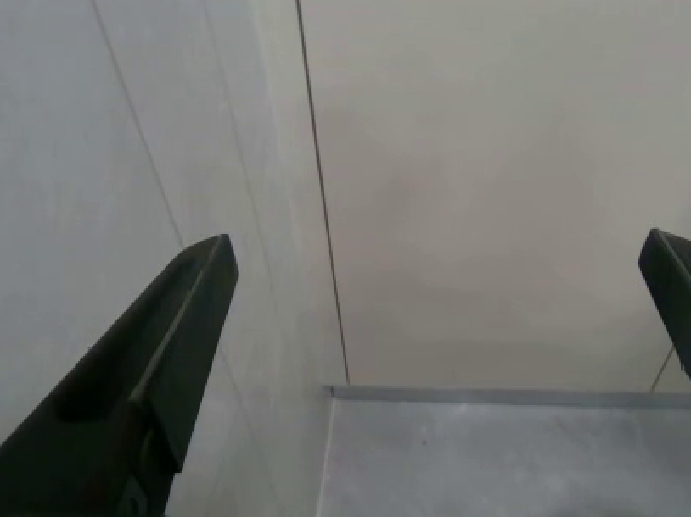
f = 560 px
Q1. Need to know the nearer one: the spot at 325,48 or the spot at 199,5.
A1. Should be the spot at 199,5.

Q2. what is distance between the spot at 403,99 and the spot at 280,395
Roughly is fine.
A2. Somewhere around 28 cm.

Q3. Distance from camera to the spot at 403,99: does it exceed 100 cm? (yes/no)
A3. No

